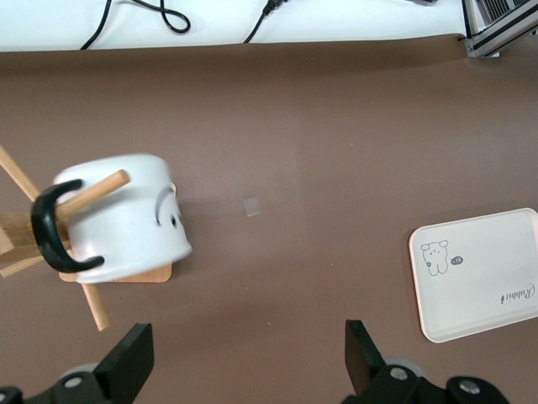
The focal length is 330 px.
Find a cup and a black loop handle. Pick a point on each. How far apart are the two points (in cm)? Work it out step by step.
Cup: at (133, 229), depth ~ 23.6 cm
Black loop handle: at (55, 254), depth ~ 20.5 cm
Offset across the image ~ 3.9 cm
Depth offset = 23.6 - 20.5 = 3.1 cm
Straight-line distance = sqrt(offset across the image**2 + depth offset**2) = sqrt(3.9**2 + 3.1**2) = 5.0 cm
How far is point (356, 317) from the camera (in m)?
0.58
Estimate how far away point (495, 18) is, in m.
0.66
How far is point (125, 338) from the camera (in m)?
0.13
